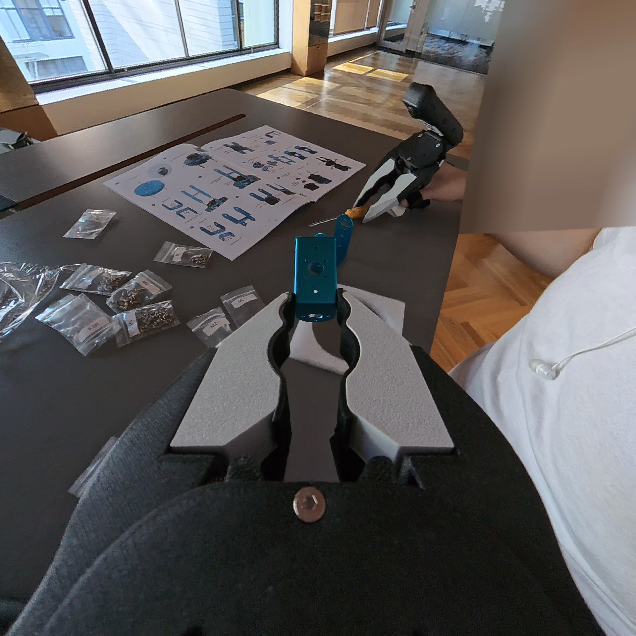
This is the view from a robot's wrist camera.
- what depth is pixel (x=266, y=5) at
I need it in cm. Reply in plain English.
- Somewhere near 445.9 cm.
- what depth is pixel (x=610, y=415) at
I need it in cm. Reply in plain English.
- Somewhere near 17.3 cm.
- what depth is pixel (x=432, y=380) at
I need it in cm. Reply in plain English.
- Somewhere near 8.1 cm.
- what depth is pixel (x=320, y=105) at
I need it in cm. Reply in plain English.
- Somewhere near 421.2 cm.
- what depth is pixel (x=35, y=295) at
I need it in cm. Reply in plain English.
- Somewhere near 29.0 cm.
